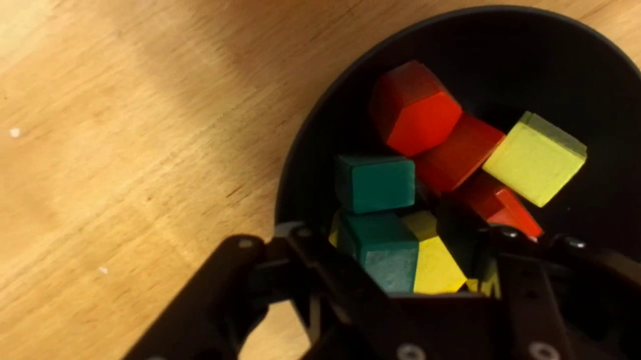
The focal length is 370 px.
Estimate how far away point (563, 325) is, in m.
0.08
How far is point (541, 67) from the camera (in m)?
0.17
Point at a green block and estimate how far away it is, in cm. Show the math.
Position in the image: (374, 179)
Opposite edges: (335, 184), (414, 185)
Apparent size = √((414 - 335)² + (185 - 184)²) = 79 px
Actual size ≈ 3.9 cm
Depth = focal length × actual size / apparent size = 370 × 3.9 / 79 = 18.3 cm
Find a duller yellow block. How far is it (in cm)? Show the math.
Position in the image: (535, 161)
Opposite edges: (505, 137), (567, 182)
Apparent size = √((567 - 505)² + (182 - 137)²) = 77 px
Actual size ≈ 3.4 cm
Depth = focal length × actual size / apparent size = 370 × 3.4 / 77 = 16.3 cm
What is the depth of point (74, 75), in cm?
18.8
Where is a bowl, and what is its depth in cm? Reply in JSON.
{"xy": [517, 59], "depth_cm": 17.3}
